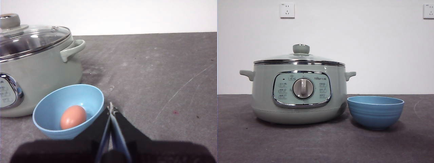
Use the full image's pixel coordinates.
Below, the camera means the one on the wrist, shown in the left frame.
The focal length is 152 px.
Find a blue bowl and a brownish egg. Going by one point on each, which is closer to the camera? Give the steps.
Blue bowl: pixel (51, 108), depth ≈ 29.1 cm
Brownish egg: pixel (73, 116), depth ≈ 26.2 cm
Depths: 26.2 < 29.1
Closer: brownish egg
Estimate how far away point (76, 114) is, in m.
0.266
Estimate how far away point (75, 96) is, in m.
0.315
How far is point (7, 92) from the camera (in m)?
0.266
